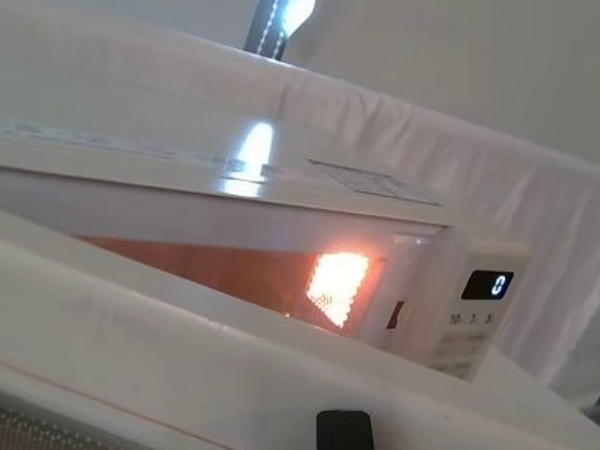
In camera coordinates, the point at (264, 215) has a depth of 12.1 in.
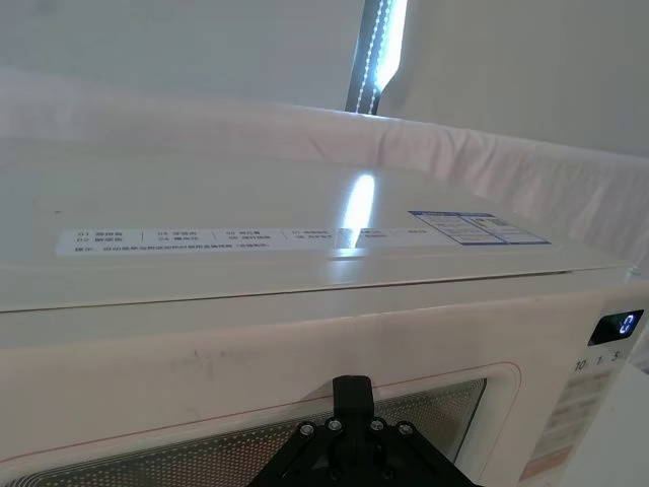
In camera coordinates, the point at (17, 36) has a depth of 19.2 in.
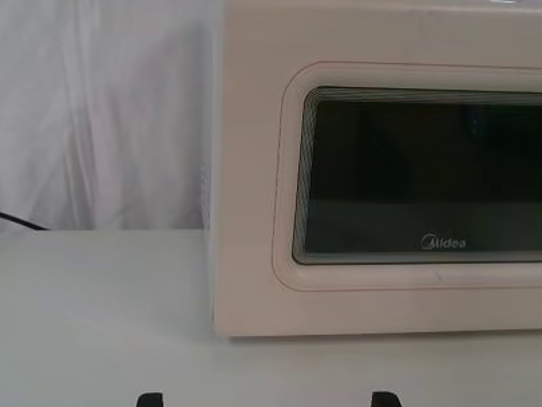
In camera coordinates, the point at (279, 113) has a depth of 13.1 in.
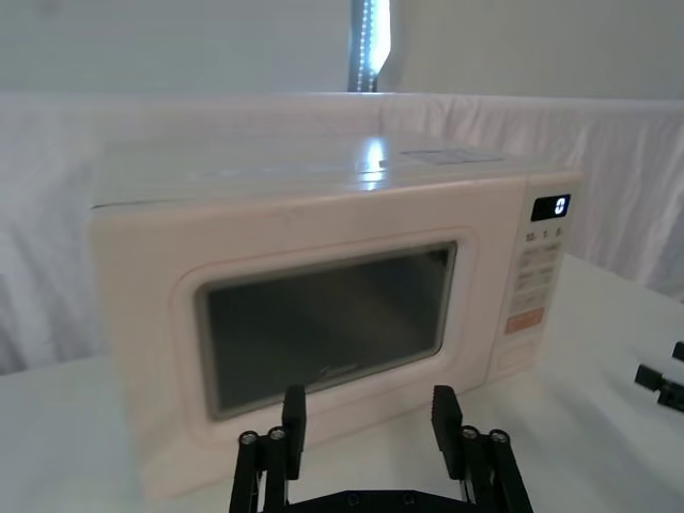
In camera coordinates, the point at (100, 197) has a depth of 10.5 in.
